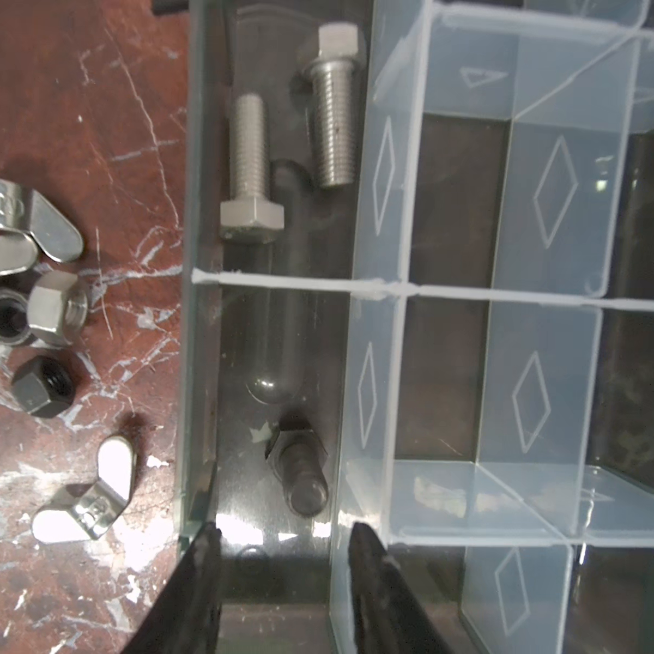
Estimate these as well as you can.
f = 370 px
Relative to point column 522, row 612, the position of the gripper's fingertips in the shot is higher.
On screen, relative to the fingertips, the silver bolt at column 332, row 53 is higher.
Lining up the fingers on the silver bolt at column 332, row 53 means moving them 16 millimetres to the right and 112 millimetres up.
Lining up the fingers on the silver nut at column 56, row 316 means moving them 85 millimetres to the left and 31 millimetres up.
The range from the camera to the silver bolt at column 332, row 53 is 133 millimetres.
